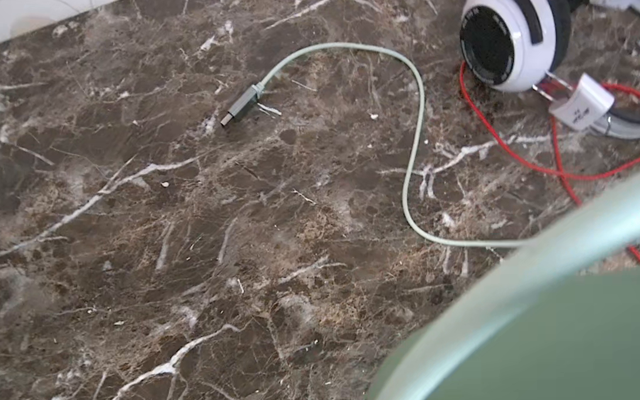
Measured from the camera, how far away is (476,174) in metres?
0.362

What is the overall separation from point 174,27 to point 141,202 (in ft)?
0.615

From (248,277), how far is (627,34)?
0.455 metres

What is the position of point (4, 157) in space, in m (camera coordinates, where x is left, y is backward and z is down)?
(0.296, -0.417, -0.034)

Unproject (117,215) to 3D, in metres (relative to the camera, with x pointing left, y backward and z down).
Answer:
(0.181, -0.383, 0.016)

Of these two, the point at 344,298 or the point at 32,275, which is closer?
the point at 344,298

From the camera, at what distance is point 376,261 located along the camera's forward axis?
341 mm

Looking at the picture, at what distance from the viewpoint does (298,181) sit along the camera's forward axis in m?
0.377

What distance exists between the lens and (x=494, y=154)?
367mm

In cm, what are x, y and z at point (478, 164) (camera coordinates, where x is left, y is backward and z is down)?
(-15.2, -36.5, -3.1)

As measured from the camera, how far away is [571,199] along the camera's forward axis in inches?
13.51

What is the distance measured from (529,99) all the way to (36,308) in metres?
0.486

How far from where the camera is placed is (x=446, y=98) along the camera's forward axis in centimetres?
39.5

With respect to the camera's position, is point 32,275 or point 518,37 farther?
point 32,275

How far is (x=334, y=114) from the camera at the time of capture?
1.313ft

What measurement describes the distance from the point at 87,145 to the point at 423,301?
34.6 centimetres

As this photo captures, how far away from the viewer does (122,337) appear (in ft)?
1.117

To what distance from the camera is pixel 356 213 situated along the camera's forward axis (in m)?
0.360

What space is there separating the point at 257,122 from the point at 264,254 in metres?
0.127

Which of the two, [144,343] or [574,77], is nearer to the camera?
[144,343]
